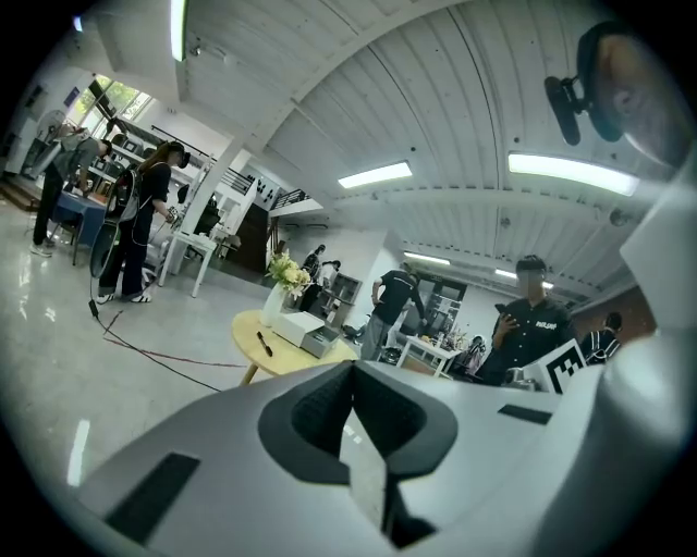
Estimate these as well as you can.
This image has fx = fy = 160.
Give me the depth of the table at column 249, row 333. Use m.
0.543
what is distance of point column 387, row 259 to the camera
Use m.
4.220
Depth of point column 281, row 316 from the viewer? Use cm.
64.9
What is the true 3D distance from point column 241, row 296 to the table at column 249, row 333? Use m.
2.927
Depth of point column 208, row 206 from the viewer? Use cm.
265.7
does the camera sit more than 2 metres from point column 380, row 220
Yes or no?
Yes.
